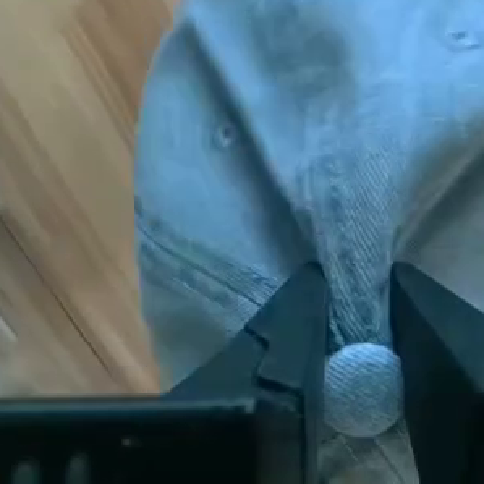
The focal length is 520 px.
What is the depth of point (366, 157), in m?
0.10
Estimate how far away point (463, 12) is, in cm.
11.5
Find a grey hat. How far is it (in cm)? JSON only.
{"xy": [365, 133], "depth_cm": 10.3}
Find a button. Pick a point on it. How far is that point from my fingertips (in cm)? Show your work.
Where the fingertips would meet: pixel (361, 284), depth ~ 10.9 cm
Button: pixel (361, 371), depth ~ 8.8 cm
Forward = object depth - fingertip depth = 8.8 - 10.9 = -2.1 cm
Right of the fingertips ~ -0.2 cm
Down from the fingertips ~ 1.1 cm
Distance = sqrt(forward**2 + right**2 + down**2) = sqrt((-2.1)**2 + (-0.2)**2 + 1.1**2) = 2.4 cm
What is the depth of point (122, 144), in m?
0.27
